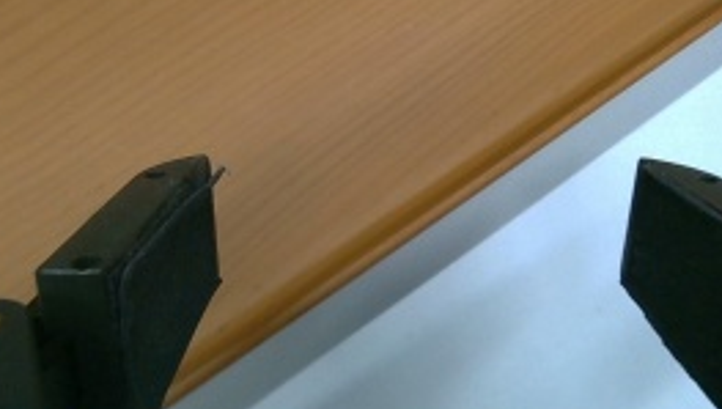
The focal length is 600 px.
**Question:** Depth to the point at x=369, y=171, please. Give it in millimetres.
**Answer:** Depth: 142 millimetres.

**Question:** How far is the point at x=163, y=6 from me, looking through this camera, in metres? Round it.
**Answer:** Roughly 0.15 metres from the viewpoint.

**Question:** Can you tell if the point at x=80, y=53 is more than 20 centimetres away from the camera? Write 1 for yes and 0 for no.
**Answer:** 0

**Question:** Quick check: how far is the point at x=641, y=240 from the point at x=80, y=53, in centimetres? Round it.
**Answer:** ~13 centimetres

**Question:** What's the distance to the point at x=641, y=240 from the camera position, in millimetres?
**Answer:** Somewhere near 94 millimetres.

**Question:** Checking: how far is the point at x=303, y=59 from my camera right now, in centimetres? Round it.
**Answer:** It's about 15 centimetres away.

